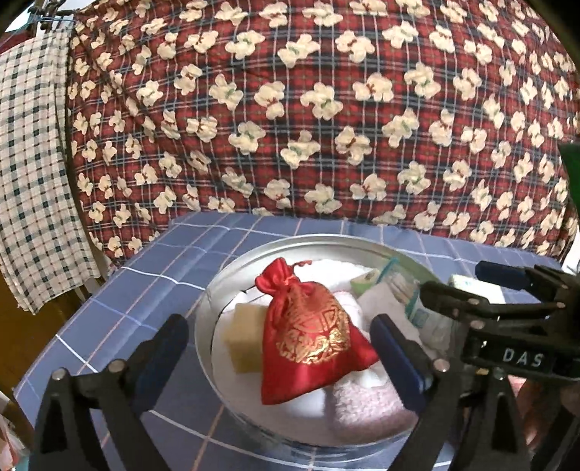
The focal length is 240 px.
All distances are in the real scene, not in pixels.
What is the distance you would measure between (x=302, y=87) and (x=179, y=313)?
0.424 m

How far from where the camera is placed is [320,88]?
0.368m

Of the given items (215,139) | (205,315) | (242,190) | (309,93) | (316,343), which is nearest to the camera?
(316,343)

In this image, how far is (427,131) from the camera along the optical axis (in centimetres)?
36.9

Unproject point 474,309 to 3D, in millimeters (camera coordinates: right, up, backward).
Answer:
(98, -36, -90)

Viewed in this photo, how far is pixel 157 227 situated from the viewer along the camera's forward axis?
0.614 metres

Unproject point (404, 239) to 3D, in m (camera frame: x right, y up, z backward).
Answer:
(0.238, -0.006, -0.448)

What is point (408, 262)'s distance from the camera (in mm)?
275

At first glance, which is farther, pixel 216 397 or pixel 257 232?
pixel 257 232

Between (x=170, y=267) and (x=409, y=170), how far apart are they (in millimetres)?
482

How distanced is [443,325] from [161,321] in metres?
0.318

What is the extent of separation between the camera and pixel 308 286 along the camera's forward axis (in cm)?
16.8

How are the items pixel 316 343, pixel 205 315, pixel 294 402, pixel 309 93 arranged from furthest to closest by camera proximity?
pixel 309 93 > pixel 205 315 > pixel 294 402 > pixel 316 343

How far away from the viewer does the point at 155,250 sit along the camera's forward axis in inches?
15.60

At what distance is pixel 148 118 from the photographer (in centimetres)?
44.6

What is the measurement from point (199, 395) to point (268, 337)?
0.115 m

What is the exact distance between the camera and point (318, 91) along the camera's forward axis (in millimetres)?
371

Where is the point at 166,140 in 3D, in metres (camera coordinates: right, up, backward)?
(-0.294, 0.235, -0.478)

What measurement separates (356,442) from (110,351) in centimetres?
27.5

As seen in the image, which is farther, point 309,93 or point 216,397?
point 309,93

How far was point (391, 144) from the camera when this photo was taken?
0.398 metres

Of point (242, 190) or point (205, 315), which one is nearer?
point (205, 315)

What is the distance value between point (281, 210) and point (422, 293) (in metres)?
0.416
